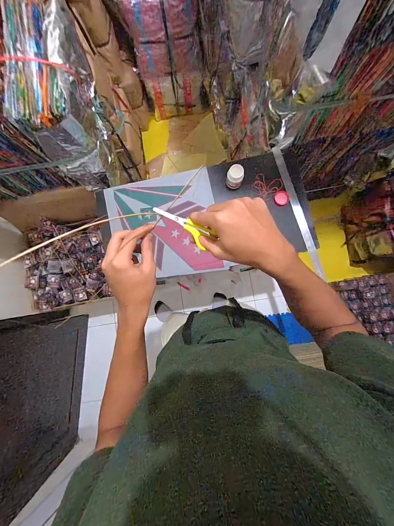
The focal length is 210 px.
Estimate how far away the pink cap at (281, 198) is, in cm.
80.0
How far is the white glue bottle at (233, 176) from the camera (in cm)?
77.8
